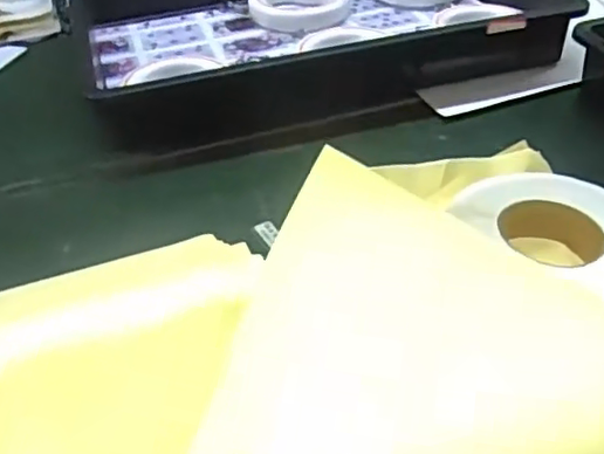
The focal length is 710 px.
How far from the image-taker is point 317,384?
390 mm

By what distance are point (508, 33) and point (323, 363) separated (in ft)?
1.673

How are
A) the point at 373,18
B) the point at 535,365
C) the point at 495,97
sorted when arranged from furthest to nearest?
the point at 373,18 > the point at 495,97 > the point at 535,365

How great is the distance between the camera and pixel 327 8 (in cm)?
91.4

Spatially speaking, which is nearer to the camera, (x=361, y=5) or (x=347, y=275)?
(x=347, y=275)

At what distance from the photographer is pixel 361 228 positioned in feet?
1.340

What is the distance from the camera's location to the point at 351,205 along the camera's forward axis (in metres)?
0.407

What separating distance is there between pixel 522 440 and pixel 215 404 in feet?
0.525

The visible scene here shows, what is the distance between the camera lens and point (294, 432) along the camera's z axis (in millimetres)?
382

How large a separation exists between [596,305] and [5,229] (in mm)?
504

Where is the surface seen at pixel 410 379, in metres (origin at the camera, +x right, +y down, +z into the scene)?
(0.059, 0.083, 0.388)

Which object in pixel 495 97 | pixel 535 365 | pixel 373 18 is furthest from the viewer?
pixel 373 18

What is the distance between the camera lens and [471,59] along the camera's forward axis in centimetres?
77.0

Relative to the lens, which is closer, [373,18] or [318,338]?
[318,338]

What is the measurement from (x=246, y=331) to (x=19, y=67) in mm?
656

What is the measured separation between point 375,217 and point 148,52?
588mm

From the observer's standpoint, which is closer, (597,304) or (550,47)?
(597,304)

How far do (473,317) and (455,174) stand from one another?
270 millimetres

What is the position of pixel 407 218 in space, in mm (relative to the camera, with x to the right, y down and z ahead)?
(61, -5, 408)

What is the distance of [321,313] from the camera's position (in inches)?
15.81

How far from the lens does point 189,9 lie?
988 mm

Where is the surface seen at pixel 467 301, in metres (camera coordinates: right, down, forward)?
(0.092, 0.041, 0.394)

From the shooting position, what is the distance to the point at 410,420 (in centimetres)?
38.1
